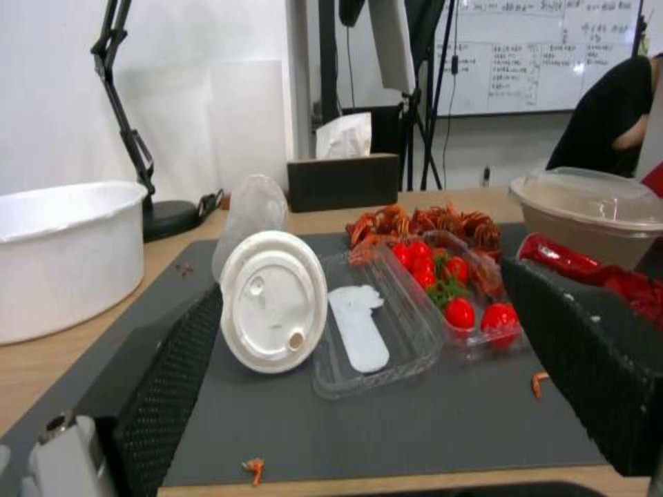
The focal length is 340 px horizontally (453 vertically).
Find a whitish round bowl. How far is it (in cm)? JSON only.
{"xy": [70, 239], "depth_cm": 36.3}
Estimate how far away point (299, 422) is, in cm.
24.8
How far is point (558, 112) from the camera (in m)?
2.486
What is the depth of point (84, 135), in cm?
71.9
